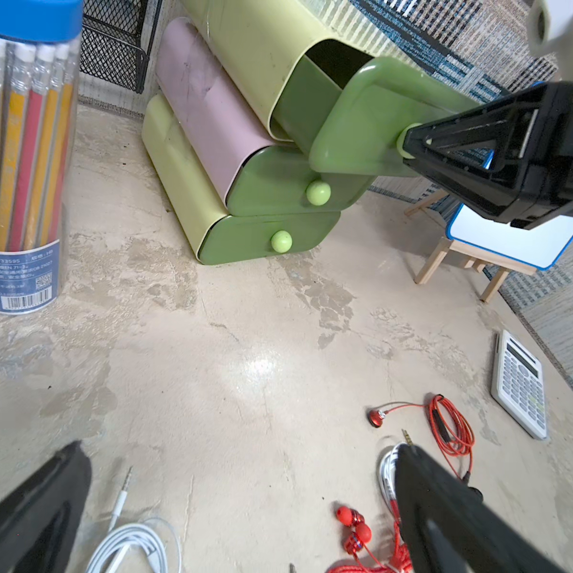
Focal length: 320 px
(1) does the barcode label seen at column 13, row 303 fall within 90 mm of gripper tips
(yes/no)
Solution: no
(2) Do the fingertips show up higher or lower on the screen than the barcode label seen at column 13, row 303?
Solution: lower
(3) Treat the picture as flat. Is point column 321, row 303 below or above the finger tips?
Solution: above
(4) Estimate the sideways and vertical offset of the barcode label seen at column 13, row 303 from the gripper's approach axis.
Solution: left 169 mm and down 33 mm
